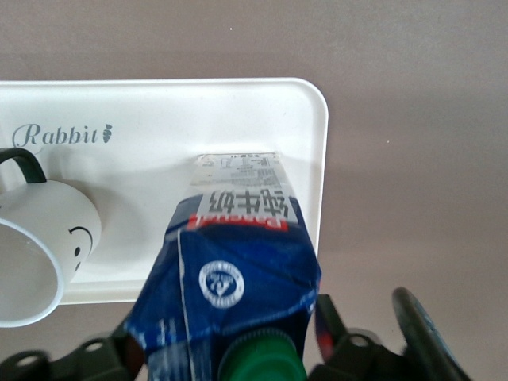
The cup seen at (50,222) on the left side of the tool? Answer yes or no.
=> Yes.
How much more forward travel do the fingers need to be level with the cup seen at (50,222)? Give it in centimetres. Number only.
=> 6.9
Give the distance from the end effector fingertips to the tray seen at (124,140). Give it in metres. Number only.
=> 0.185
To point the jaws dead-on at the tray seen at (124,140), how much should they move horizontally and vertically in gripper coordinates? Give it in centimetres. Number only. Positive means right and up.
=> (-10.5, 9.2)
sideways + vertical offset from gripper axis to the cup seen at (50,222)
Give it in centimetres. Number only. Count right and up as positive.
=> (-14.2, 2.9)
